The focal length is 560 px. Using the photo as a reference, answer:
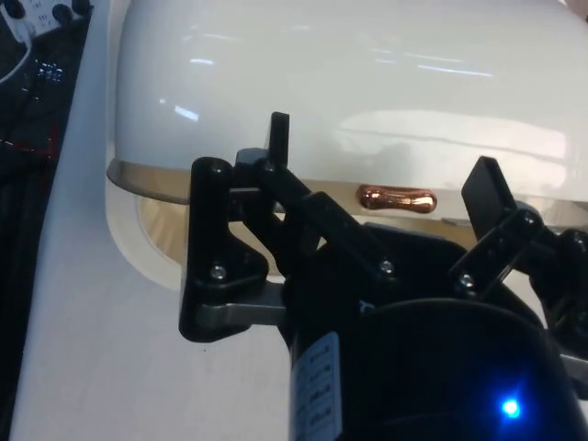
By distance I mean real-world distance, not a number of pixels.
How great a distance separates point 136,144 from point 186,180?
3.5 cm

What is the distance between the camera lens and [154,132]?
0.969ft

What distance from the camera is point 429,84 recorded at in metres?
0.302

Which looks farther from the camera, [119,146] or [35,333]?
[35,333]

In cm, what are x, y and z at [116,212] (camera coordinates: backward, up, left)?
(-41.5, 1.3, 13.3)

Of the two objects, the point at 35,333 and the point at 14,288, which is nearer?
the point at 35,333

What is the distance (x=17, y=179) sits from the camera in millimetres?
1232

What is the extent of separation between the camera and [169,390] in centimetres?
62.3

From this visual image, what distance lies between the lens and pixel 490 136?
307 mm

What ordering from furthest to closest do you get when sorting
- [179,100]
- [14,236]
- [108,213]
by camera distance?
[14,236] → [108,213] → [179,100]

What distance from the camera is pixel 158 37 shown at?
11.93 inches

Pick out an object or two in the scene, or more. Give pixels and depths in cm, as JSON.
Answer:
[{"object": "handle", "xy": [395, 197], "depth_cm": 30.8}, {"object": "lid", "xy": [367, 64], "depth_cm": 29.9}]

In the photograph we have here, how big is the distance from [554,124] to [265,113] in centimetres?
16.1

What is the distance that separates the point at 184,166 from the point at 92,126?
11.60 inches

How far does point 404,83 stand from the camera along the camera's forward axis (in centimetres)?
30.1

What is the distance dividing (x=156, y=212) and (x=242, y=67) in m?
0.227

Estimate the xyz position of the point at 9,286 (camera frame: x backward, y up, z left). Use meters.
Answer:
(-1.293, -0.128, 0.656)

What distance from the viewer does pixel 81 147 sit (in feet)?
1.787
